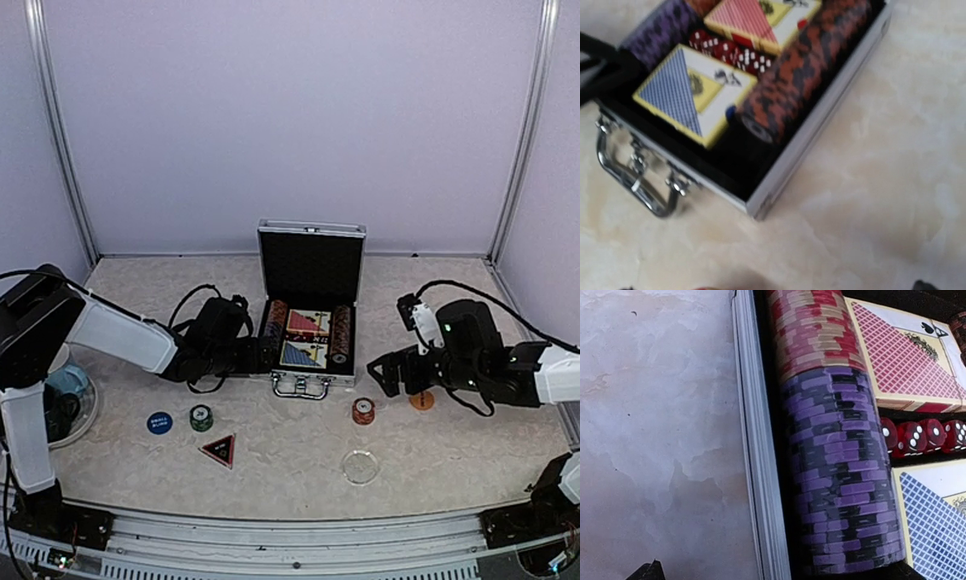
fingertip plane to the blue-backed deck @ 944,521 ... 20mm
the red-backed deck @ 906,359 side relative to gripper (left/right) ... right
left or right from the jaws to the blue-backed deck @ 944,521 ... right
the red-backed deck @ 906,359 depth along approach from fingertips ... 80mm
